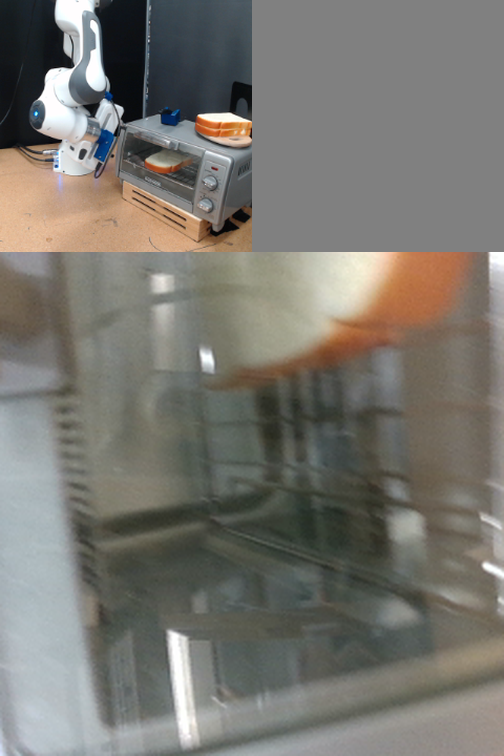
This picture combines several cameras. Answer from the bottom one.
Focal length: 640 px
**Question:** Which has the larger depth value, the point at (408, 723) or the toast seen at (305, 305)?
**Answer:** Looking at the point at (408, 723) and the toast seen at (305, 305), the one further back is the toast seen at (305, 305).

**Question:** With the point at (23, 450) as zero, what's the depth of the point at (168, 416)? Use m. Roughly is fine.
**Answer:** Seen from the camera, the point at (168, 416) lies further off than the point at (23, 450) by about 0.22 meters.

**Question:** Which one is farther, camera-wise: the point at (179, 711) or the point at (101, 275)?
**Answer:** For the point at (179, 711) versus the point at (101, 275), the deeper object is the point at (101, 275).

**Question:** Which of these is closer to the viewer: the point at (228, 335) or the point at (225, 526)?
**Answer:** Out of the point at (228, 335) and the point at (225, 526), closest to the camera is the point at (228, 335).

